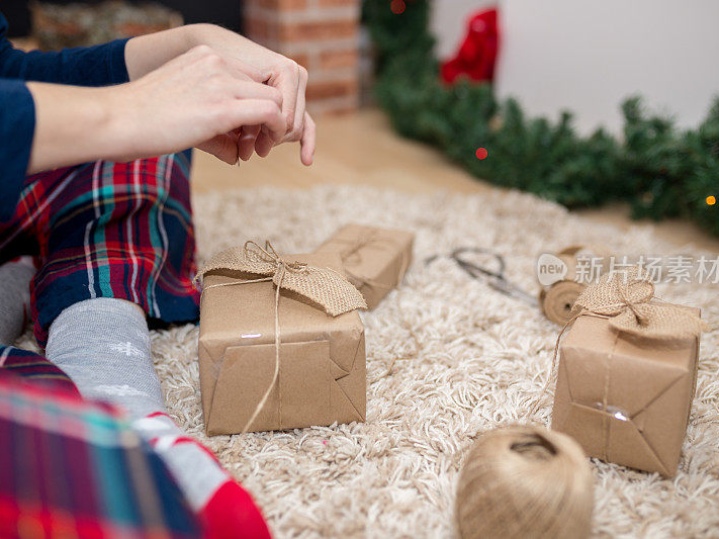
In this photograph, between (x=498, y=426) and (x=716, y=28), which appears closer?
(x=498, y=426)

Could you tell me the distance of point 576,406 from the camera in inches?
27.4

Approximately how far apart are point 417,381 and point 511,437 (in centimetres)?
28

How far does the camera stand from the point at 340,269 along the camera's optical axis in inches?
33.8

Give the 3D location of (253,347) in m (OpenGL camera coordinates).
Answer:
(-0.12, -0.09, -0.70)

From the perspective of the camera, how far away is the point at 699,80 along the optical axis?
155 centimetres

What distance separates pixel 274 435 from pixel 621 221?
3.61 feet

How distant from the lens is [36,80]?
95 centimetres

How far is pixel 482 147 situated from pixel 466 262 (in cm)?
66

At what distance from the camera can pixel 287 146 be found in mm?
2048

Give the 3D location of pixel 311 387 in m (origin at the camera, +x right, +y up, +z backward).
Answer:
(-0.05, -0.14, -0.74)

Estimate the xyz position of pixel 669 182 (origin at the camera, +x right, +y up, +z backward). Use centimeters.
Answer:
(72, 20, -149)

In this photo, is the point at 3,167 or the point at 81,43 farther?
the point at 81,43

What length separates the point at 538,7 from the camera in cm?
183

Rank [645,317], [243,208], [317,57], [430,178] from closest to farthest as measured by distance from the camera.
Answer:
[645,317], [243,208], [430,178], [317,57]

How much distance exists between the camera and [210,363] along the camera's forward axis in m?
0.70

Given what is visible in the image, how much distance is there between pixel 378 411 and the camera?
31.6 inches

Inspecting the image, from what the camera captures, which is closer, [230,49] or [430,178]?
[230,49]

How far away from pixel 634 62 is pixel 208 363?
1436mm

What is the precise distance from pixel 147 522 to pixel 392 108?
1.89 m

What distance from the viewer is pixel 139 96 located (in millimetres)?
603

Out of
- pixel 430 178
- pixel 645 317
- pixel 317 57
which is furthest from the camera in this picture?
pixel 317 57

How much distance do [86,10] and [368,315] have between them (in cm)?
171
